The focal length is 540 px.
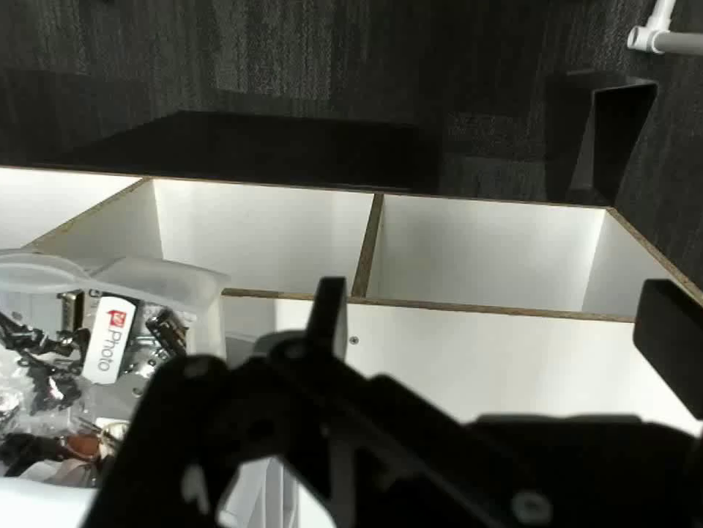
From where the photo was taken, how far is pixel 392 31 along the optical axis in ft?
3.42

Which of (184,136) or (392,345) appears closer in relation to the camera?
(392,345)

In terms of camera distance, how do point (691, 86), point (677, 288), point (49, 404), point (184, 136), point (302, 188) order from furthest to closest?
1. point (691, 86)
2. point (184, 136)
3. point (302, 188)
4. point (49, 404)
5. point (677, 288)

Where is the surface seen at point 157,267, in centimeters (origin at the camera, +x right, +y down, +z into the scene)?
(-9.7, 0.2, 28.1)

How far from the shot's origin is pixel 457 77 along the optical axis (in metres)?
1.06

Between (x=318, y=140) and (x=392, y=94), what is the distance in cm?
21.0

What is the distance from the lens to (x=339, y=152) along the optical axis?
36.65 inches

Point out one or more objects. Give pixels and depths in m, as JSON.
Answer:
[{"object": "top drawer", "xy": [168, 281], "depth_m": 0.269}]

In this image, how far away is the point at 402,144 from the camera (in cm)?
107.6

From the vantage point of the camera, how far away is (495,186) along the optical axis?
1.15 meters

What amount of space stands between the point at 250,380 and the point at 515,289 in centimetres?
65.8

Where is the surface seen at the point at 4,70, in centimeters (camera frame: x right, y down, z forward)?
(-69.7, -39.1, 115.1)

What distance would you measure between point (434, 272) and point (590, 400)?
324mm

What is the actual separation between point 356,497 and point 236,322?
1.172 feet

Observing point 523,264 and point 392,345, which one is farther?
point 523,264

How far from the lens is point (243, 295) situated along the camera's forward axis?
437mm

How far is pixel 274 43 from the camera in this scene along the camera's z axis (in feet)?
3.52

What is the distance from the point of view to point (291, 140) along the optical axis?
98.1 cm
